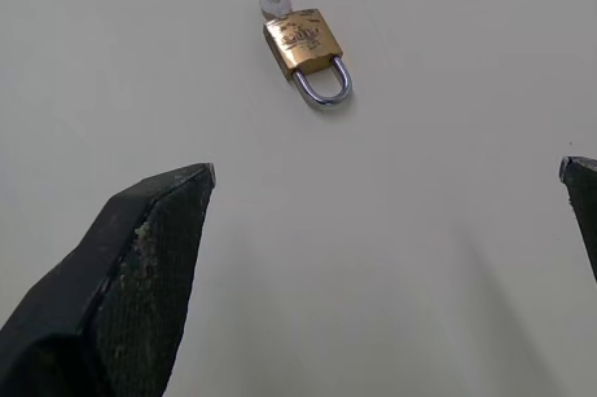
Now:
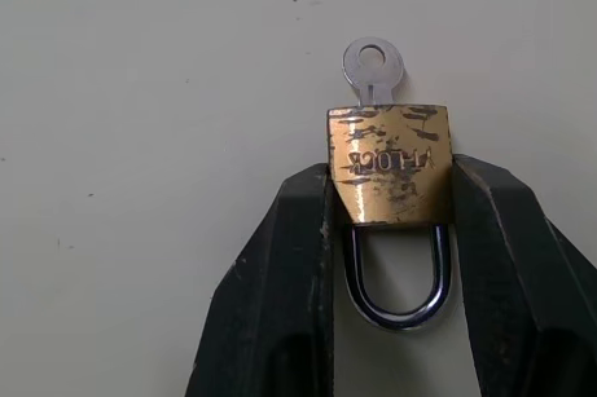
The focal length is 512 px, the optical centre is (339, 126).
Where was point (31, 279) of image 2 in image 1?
[101, 66]
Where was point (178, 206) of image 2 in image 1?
[194, 39]
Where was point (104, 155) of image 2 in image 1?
[151, 9]
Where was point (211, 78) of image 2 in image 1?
out of view
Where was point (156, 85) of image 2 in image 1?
out of view
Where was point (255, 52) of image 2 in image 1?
out of view
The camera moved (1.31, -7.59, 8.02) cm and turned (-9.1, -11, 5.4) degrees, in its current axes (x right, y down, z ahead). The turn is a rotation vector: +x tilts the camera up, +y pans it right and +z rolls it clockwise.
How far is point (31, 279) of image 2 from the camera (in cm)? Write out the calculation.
Same point in image 1: (101, 66)
Lens distortion: small
Corrected for the turn = (101, 66) rotated by (9.1, 11, -5.4) degrees = (199, 6)
Parallax in y = 6 − 279 = -273 px
Pixels from centre = 6 − 126 = -120 px
Depth = (focal length × move down − pixels from centre × move ahead) ÷ parallax = (512 × (-7.59) − (-120) × 8.02) ÷ (-273) = (-3886.08 − (-962.4)) ÷ (-273) = -2923.68 ÷ (-273) = 10.7 cm
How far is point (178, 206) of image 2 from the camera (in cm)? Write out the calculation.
Same point in image 1: (194, 39)
Lens distortion: small
Corrected for the turn = (194, 39) rotated by (9.1, 11, -5.4) degrees = (281, -33)
Parallax in y = -33 − 206 = -239 px
Pixels from centre = -33 − 126 = -159 px
Depth = (focal length × move down − pixels from centre × move ahead) ÷ parallax = (512 × (-7.59) − (-159) × 8.02) ÷ (-239) = (-3886.08 − (-1275.18)) ÷ (-239) = -2610.9 ÷ (-239) = 10.9 cm
